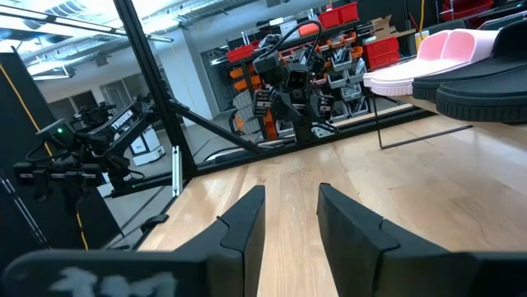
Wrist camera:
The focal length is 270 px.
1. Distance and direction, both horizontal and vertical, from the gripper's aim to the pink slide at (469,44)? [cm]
Right: 27.4 centimetres / up: 6.5 centimetres
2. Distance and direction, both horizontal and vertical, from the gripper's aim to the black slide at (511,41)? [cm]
Right: 28.8 centimetres / up: 6.6 centimetres
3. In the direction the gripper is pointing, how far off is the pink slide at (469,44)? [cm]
29.9 centimetres
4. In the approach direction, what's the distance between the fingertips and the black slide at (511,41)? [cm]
25.0 centimetres
